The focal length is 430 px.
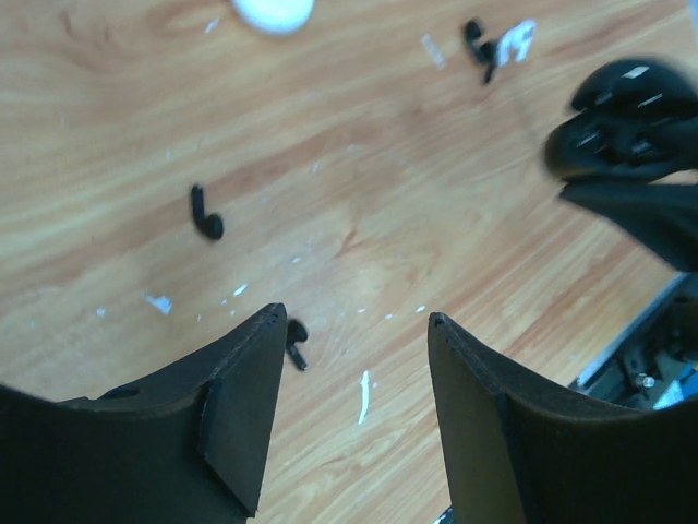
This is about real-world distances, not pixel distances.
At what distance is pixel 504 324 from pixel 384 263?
11.8 cm

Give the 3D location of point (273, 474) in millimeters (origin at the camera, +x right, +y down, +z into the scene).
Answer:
(-49, 123, 250)

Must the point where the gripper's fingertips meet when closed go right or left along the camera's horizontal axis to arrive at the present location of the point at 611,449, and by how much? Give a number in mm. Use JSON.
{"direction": "right", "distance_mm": 28}

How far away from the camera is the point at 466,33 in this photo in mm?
321

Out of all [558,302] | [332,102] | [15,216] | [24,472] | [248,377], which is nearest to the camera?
[24,472]

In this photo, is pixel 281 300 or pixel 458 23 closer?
pixel 281 300

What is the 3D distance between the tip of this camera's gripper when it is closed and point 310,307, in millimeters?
117

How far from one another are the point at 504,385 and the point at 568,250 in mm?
329

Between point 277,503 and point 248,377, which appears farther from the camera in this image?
point 277,503

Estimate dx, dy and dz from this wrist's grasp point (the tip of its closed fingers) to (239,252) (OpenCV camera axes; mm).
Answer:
(-66, -26, 96)

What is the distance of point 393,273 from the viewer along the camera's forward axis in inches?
11.41

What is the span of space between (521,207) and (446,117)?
0.098 m

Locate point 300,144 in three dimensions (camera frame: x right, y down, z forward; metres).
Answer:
(-0.034, -0.075, 0.263)

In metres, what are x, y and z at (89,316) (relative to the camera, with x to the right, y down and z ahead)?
(-0.133, 0.025, 0.211)

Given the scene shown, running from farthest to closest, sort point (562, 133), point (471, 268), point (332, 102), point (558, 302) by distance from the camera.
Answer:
point (558, 302)
point (471, 268)
point (332, 102)
point (562, 133)

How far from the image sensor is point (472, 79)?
326mm

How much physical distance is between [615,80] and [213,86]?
19.9cm

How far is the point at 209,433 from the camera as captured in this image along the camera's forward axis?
0.256 feet

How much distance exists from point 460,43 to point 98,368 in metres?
0.324

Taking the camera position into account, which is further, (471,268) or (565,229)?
(565,229)

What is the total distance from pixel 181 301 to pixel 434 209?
180 millimetres

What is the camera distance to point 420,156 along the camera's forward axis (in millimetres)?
303

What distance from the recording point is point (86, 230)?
0.694ft

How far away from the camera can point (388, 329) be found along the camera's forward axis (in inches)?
11.31

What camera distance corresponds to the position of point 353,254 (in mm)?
277

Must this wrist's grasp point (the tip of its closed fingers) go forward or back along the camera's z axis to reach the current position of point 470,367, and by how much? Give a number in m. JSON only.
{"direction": "back", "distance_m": 0.057}

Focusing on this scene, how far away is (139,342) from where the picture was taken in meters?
0.221
